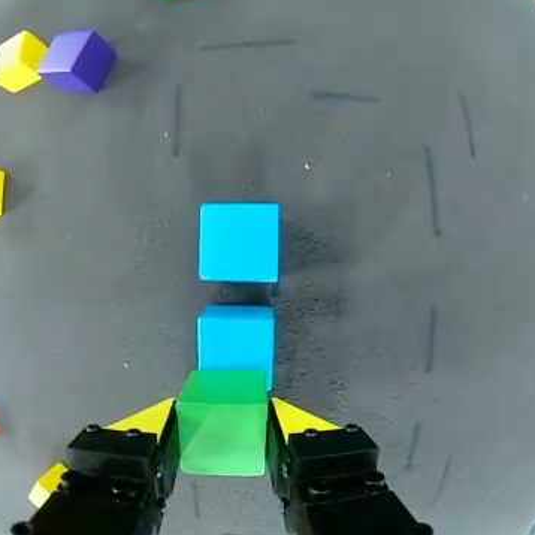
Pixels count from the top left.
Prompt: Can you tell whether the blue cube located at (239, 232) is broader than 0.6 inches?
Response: Yep

